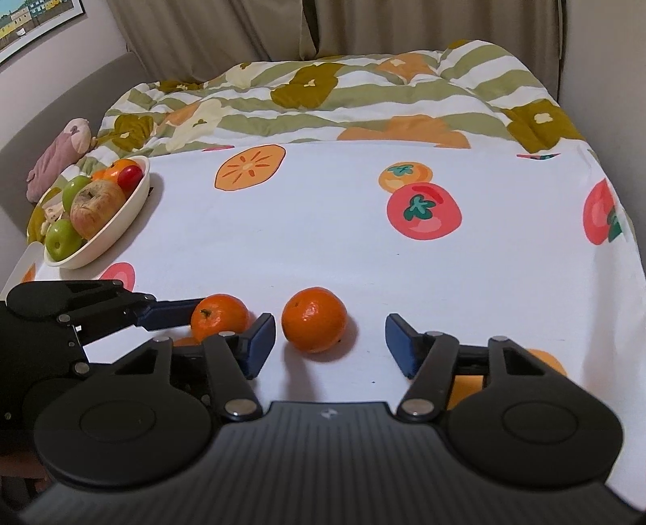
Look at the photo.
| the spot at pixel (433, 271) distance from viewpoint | 7.4 inches |
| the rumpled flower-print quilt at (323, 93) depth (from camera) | 30.8 inches |
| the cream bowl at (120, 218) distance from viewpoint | 10.5 inches |
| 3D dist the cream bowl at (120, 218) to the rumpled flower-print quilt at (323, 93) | 27.1 inches |
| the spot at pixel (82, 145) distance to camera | 33.4 inches |
